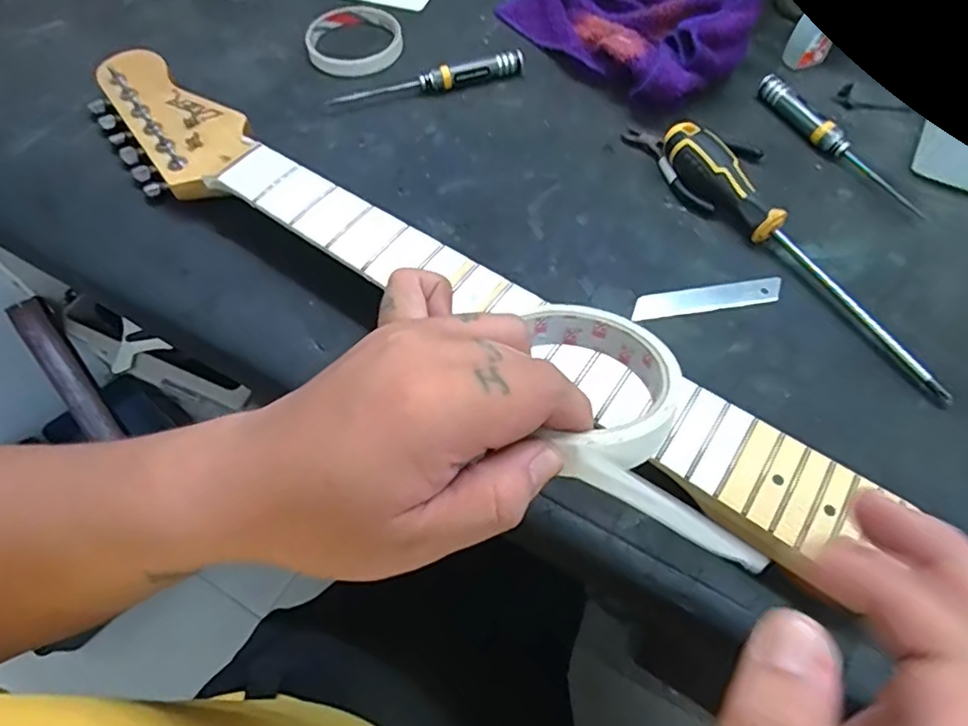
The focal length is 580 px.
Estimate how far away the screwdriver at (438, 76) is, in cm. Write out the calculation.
Edges: (327, 103), (524, 61)
True size across the line of sight ~ 17.1 cm
Size in pixels = sqrt((524 - 327)**2 + (103 - 61)**2) = 201 px
Depth = focal length * true size / size in pixels = 580 * 17.1 / 201 = 49.3 cm
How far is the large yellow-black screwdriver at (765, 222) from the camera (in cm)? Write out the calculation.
Edges: (661, 148), (951, 397)
True size across the line of sight ~ 25.5 cm
Size in pixels = sqrt((951 - 661)**2 + (397 - 148)**2) = 382 px
Depth = focal length * true size / size in pixels = 580 * 25.5 / 382 = 38.7 cm
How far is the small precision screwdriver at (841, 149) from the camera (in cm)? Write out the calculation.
Edges: (760, 81), (922, 217)
True size across the line of sight ~ 16.2 cm
Size in pixels = sqrt((922 - 760)**2 + (217 - 81)**2) = 212 px
Depth = focal length * true size / size in pixels = 580 * 16.2 / 212 = 44.3 cm
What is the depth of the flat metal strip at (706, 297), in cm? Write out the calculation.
Edges: (633, 310), (780, 288)
True size across the line of sight ~ 10.0 cm
Size in pixels = sqrt((780 - 633)**2 + (310 - 288)**2) = 149 px
Depth = focal length * true size / size in pixels = 580 * 10.0 / 149 = 38.9 cm
